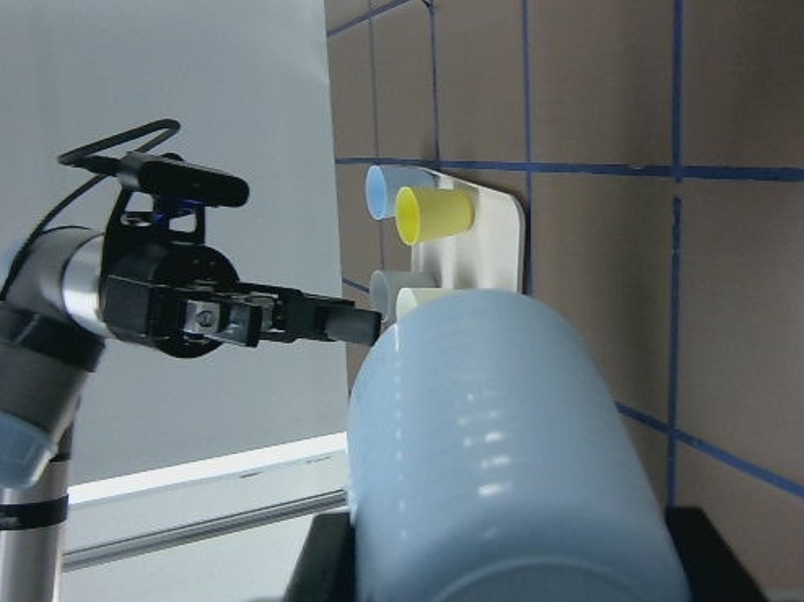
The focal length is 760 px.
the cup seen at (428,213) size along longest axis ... 10.2 centimeters
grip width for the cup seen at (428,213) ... 6.4 centimeters
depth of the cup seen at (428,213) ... 97.5 centimeters
